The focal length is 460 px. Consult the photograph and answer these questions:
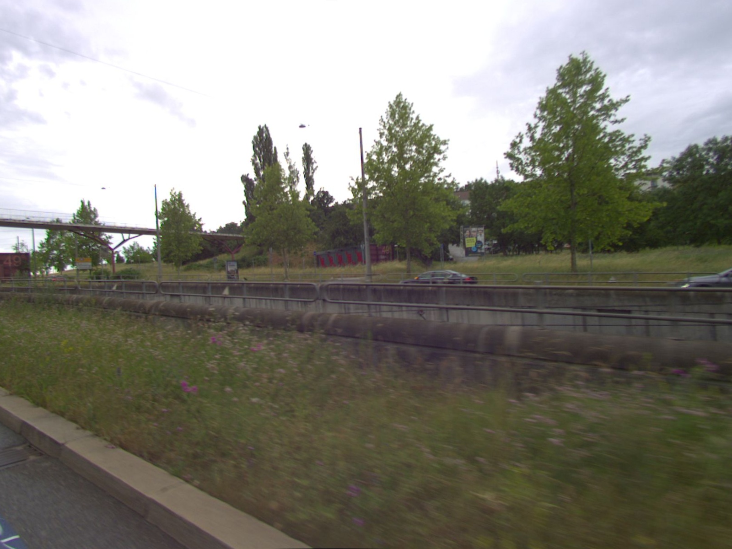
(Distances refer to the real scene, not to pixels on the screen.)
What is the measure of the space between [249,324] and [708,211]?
55003mm

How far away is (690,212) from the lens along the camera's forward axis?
164 ft

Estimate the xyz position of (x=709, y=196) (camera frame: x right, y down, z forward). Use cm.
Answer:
(3497, -781, 4923)

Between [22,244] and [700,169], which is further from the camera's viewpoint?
[700,169]

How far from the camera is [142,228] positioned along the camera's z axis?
63.5 metres

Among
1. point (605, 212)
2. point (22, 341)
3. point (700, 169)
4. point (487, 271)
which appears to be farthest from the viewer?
point (700, 169)

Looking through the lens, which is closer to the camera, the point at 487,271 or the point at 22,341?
the point at 22,341

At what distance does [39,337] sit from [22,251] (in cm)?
3987

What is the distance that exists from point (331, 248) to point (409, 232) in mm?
35970

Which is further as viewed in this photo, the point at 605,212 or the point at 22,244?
the point at 22,244

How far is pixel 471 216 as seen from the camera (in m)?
65.8

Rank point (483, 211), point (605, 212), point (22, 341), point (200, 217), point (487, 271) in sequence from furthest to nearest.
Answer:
point (483, 211) > point (200, 217) > point (487, 271) > point (605, 212) > point (22, 341)

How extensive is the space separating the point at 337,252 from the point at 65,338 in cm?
5047

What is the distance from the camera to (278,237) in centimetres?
4213

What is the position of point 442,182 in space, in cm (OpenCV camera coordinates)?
(583, -686, 3555)

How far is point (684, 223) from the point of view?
182ft

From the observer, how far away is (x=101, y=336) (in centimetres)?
802

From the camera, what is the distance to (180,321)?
327 inches

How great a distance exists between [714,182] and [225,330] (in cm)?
5614

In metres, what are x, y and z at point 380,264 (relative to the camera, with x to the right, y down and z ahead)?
(1.65, -1.09, 52.74)

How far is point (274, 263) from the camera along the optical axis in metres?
75.7

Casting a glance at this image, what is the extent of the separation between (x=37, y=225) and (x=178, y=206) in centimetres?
1863

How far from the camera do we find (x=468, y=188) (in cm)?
6447
